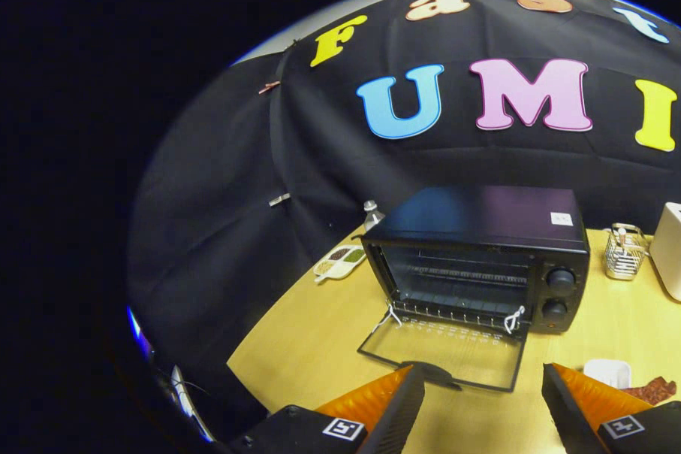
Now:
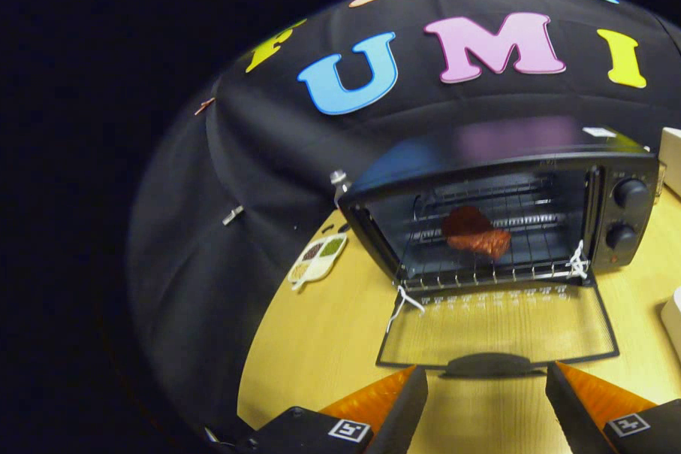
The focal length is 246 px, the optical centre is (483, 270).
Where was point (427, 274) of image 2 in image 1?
[411, 300]
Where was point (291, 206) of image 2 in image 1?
[332, 206]
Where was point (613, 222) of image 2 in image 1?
[546, 298]
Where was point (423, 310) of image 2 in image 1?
[400, 324]
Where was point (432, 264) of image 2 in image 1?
[418, 294]
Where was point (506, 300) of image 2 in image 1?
[457, 334]
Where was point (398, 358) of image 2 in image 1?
[375, 351]
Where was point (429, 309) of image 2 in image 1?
[405, 325]
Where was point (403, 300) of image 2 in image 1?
[390, 314]
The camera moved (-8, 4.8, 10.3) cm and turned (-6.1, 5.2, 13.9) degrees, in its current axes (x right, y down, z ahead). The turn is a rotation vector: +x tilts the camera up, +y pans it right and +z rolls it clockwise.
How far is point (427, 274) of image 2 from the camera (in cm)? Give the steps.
Match in image 1: (411, 300)
Lens distortion: small
Without the rotation = (411, 300) rotated by (6.1, -5.2, -13.9) degrees = (394, 294)
Shift in x = 394 − 427 = -33 px
Pixels from centre = 394 − 483 = -89 px
Depth = (focal length × move right − pixels from centre × move ahead) ÷ shift = (246 × (-8) − (-89) × 10.3) ÷ (-33) = (-1968 − (-916.7)) ÷ (-33) = -1051.3 ÷ (-33) = 31.9 cm
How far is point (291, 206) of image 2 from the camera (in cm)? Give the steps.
Match in image 1: (332, 206)
Lens distortion: too large to triangulate
Estimated depth ≈ 66.3 cm
